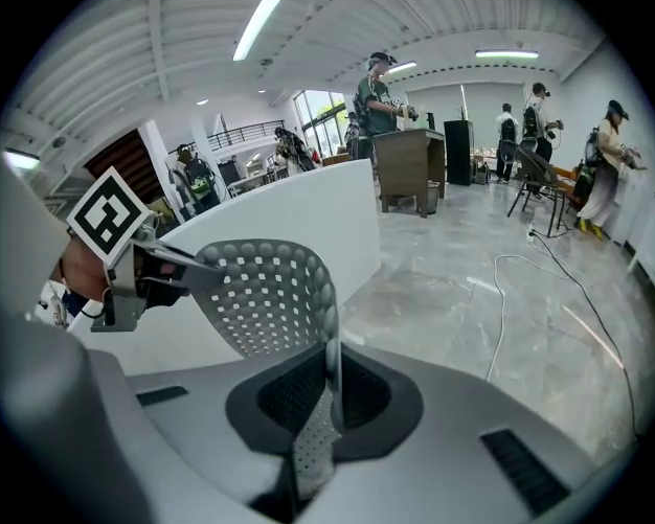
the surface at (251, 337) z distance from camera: 22 centimetres.
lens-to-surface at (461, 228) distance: 100 centimetres.
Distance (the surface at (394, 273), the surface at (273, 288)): 76 centimetres.
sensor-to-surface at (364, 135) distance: 145 centimetres.
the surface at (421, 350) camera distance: 46 centimetres.
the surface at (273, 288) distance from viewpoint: 19 centimetres.
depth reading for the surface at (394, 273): 82 centimetres.
